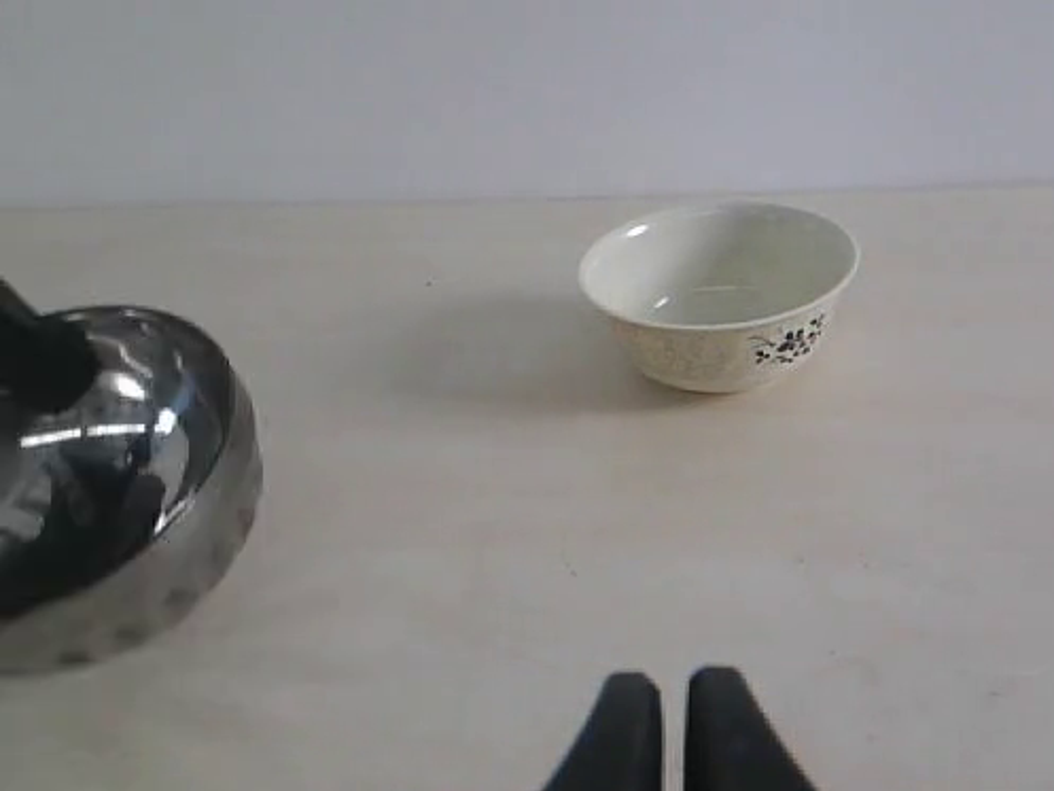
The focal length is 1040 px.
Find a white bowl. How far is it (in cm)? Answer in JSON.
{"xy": [717, 295], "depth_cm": 52.4}
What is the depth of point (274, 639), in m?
0.380
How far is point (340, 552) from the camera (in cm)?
41.7
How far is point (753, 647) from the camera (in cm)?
35.6
